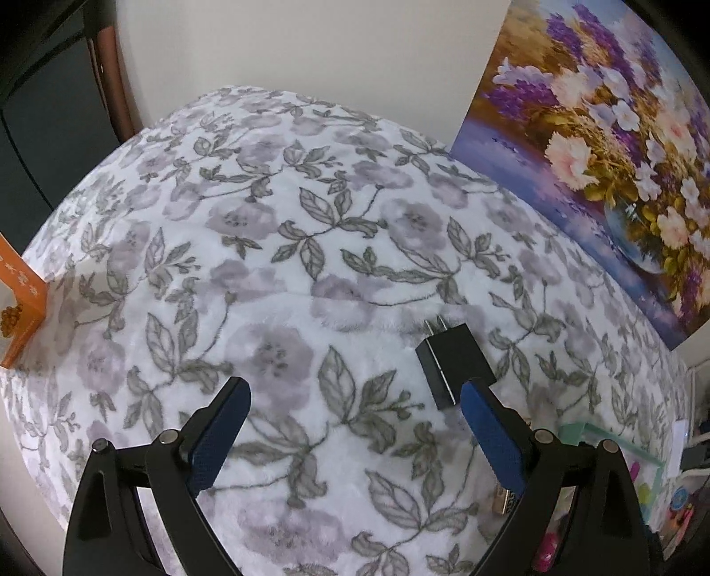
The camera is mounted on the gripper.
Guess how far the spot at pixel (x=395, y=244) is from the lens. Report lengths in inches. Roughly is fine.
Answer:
approx. 10 in
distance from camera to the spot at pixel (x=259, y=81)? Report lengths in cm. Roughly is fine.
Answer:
approx. 39 cm
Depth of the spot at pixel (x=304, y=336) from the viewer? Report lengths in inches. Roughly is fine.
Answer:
approx. 8 in
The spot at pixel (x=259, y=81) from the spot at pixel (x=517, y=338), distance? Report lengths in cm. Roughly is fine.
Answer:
approx. 62 cm
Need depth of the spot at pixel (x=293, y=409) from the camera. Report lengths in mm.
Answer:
approx. 174 mm
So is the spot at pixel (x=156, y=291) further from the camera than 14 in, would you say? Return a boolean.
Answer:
false
